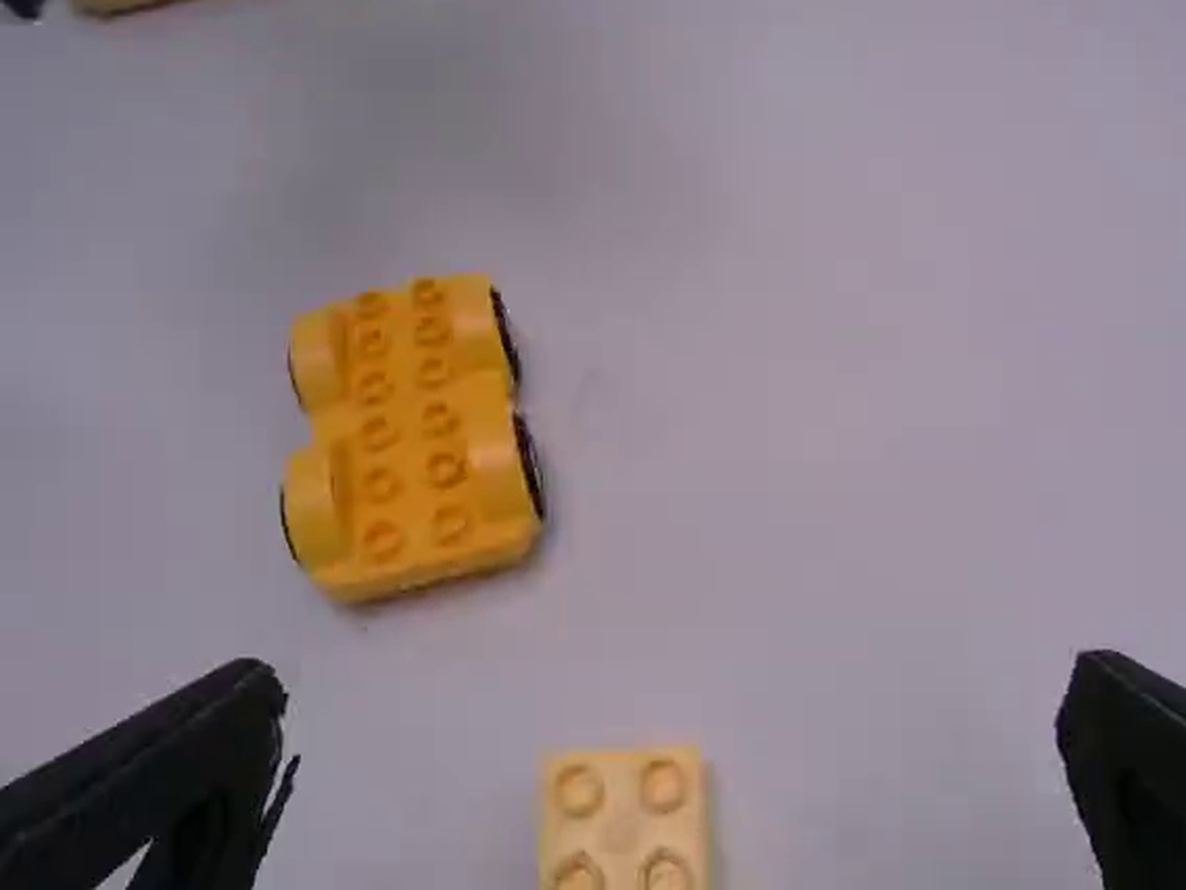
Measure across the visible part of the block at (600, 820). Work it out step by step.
Actual size ≈ 3.3 cm
Opposite edges: (539, 820), (713, 820)
Size in pixels = 713 − 539 = 174 px
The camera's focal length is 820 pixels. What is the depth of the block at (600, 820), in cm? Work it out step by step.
Distance = focal length × actual size / size in pixels = 820 × 3.3 / 174 = 15.6 cm
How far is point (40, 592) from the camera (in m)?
0.21
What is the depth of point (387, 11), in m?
0.39
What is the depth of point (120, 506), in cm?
22.7
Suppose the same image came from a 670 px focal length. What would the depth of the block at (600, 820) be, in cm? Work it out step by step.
Distance = focal length × actual size / size in pixels = 670 × 3.3 / 174 = 12.7 cm
